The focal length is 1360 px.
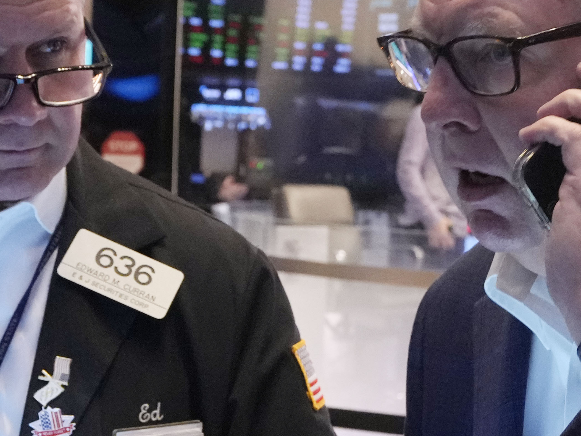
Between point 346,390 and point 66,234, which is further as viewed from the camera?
point 346,390

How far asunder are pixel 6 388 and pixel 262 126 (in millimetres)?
3594

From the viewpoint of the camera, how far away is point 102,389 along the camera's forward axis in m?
1.66

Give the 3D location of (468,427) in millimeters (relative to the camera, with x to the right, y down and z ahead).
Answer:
(211, 248, 1623)

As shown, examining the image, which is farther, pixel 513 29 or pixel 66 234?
pixel 66 234

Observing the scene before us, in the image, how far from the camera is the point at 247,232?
5263 mm

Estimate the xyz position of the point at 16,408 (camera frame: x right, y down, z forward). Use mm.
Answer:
(-334, 232, 1636)

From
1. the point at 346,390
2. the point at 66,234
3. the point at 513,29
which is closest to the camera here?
the point at 513,29

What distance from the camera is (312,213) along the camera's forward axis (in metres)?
5.16

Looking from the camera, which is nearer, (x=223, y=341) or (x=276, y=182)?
(x=223, y=341)

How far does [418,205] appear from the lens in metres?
4.98

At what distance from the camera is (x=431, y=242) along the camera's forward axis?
497 cm

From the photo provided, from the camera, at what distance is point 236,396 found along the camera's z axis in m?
1.70

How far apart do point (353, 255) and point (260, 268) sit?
3.28 m

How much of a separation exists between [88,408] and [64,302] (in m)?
0.14

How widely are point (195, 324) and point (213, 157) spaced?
3534mm

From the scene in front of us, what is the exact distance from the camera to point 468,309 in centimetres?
169

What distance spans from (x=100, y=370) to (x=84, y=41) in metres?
0.45

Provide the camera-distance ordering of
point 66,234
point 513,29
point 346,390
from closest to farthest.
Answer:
1. point 513,29
2. point 66,234
3. point 346,390

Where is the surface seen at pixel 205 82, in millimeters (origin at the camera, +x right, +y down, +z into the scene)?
(-324, -510, 5216)

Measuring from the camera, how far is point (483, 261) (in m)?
1.75

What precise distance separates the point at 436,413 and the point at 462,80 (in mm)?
410

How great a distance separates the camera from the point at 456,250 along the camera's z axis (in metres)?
4.94
